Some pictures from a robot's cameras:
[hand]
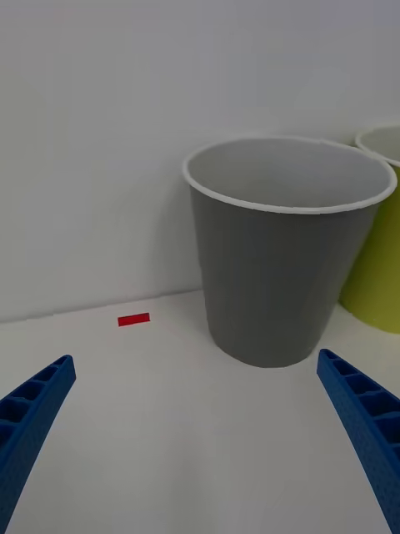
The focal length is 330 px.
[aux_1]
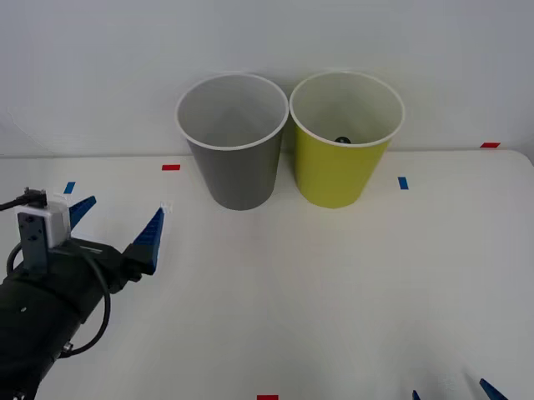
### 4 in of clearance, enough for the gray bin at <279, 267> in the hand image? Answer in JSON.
{"estimate": false}

